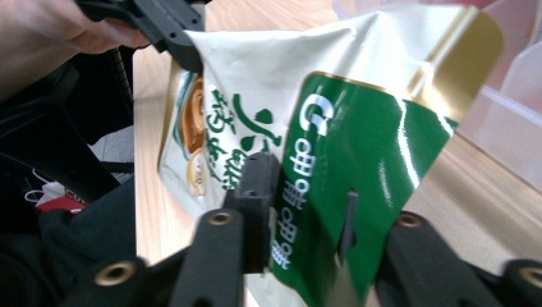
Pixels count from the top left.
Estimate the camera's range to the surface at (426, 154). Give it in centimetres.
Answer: The camera is 5.9 cm from the surface at (426, 154).
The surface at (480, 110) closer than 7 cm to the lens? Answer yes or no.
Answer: No
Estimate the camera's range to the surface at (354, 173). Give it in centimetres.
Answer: It's roughly 6.8 cm from the lens.
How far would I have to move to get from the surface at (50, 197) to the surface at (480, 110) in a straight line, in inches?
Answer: It comes to 49.4 in.
